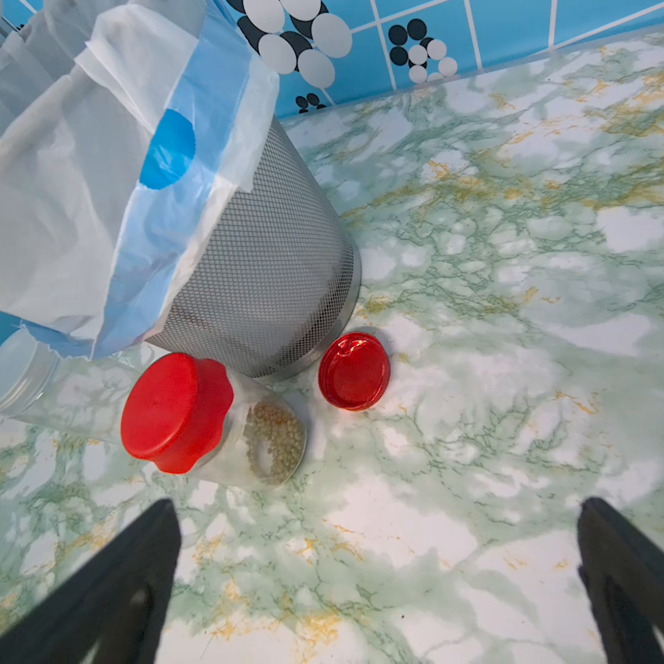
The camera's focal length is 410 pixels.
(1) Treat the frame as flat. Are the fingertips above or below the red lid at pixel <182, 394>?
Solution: below
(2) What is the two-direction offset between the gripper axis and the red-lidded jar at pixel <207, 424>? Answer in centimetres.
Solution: left 10.4 centimetres; down 10.2 centimetres
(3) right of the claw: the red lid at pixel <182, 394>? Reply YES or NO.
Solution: NO
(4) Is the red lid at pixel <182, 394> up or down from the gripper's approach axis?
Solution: down
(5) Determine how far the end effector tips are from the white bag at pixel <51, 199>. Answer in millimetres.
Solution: 195 millimetres
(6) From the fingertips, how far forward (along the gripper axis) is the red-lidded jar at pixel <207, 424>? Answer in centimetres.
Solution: 13.4 centimetres
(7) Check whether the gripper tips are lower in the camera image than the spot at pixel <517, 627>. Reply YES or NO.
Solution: NO
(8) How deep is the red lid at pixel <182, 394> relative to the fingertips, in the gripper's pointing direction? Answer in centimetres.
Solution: 14.2 centimetres
